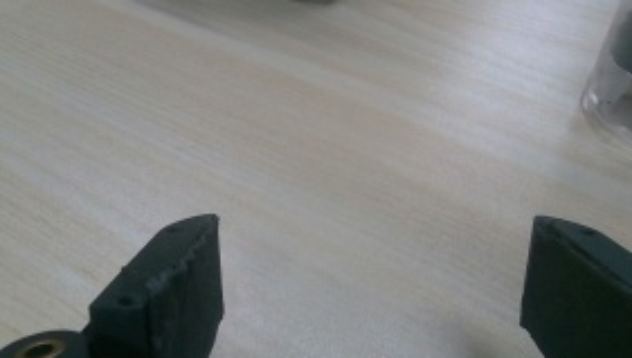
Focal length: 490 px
The segment joining pixel (606, 176) and the table @ (55, 120) has a length of 0.18 m.
The segment joining pixel (462, 165) and pixel (536, 66) has a length of 0.06 m.
The segment joining pixel (509, 34) and pixel (444, 311) has a length of 0.12 m.
The segment joining pixel (455, 145) and pixel (205, 174) has a length of 0.08 m.
The distance between the lens and the table @ (55, 120) is 0.17 m.
The z-distance from the camera to pixel (606, 176) is 0.15 m.
The distance between the lens and pixel (444, 311) is 0.12 m.
